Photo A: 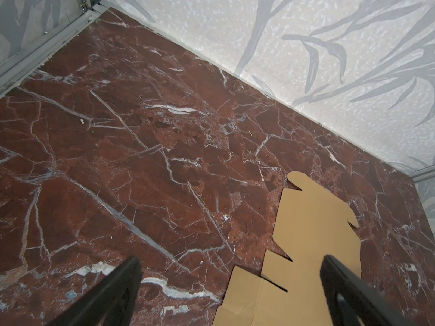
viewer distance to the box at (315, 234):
38.4cm.
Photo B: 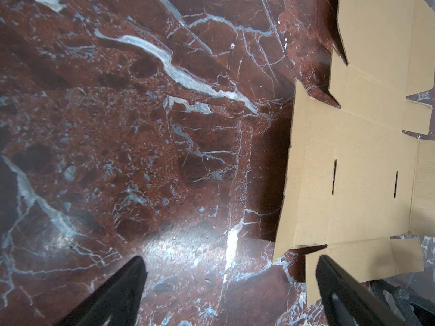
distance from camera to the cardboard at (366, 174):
22.8cm.
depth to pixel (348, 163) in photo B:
21.3cm.
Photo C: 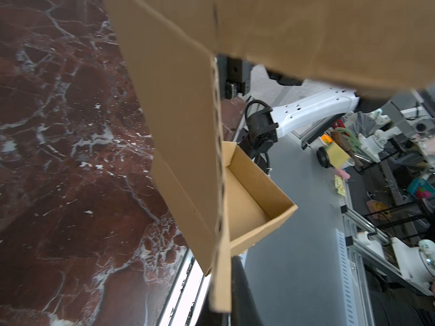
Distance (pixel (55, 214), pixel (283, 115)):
47.4cm.
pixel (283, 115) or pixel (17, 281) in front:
Pixel (17, 281).
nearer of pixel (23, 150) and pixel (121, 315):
Pixel (121, 315).
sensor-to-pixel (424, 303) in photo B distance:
18.8cm.
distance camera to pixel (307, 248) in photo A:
36.3cm.
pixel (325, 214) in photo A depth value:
41.8cm.
